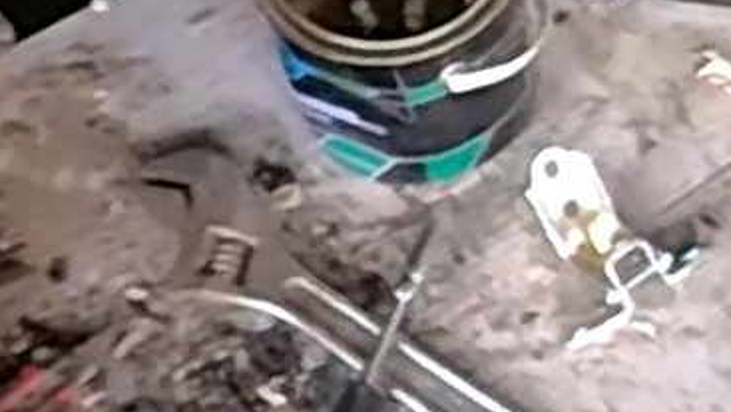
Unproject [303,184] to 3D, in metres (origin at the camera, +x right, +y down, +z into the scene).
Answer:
(-0.039, -0.014, 0.963)

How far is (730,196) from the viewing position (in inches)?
35.96

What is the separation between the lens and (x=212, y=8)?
102.9 cm

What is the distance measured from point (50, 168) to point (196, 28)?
5.26 inches

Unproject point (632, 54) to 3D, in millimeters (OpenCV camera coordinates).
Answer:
(177, -101, 970)

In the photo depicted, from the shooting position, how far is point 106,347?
3.016 ft

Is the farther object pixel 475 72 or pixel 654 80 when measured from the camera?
pixel 654 80

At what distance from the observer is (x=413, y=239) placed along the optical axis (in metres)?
0.920

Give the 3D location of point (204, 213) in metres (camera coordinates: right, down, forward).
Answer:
(-0.099, 0.005, 0.937)

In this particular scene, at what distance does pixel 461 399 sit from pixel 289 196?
18.0 cm

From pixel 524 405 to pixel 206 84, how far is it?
1.004ft

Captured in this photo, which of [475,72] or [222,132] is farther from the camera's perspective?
[222,132]

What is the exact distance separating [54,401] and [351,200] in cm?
21.6

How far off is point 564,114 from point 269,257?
0.692 ft

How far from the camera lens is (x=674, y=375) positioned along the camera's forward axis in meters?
0.871

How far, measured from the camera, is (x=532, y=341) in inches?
35.08

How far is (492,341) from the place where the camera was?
0.896 metres

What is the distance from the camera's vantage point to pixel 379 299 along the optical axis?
3.004 ft

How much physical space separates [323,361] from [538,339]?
131 mm

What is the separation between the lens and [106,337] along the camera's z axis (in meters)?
0.929
